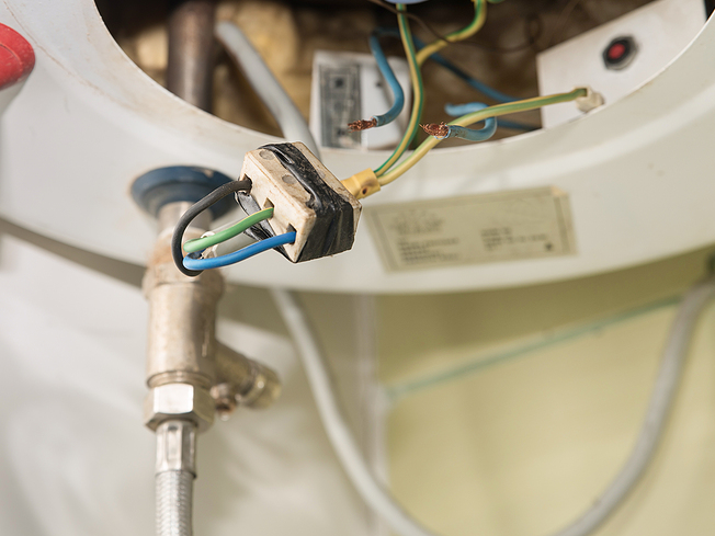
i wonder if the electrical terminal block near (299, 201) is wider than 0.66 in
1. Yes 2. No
1. Yes

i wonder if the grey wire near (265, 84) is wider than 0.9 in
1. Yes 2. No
2. No

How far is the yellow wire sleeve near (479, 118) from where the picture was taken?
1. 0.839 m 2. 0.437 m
2. 0.437 m

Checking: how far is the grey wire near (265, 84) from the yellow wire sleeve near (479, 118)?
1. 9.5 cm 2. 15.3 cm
1. 9.5 cm

